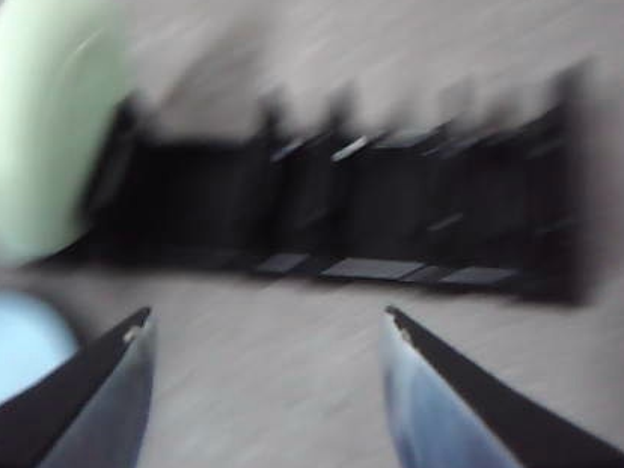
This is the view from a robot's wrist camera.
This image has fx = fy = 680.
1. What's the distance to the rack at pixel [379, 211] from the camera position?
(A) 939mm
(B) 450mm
(B) 450mm
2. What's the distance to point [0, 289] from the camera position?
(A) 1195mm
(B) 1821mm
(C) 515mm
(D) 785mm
(C) 515mm
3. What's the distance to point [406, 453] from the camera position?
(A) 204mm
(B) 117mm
(B) 117mm
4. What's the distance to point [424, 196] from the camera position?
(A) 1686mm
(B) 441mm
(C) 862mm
(B) 441mm
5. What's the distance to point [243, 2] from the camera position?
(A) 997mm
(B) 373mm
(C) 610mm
(C) 610mm
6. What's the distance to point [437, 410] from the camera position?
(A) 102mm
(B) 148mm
(A) 102mm
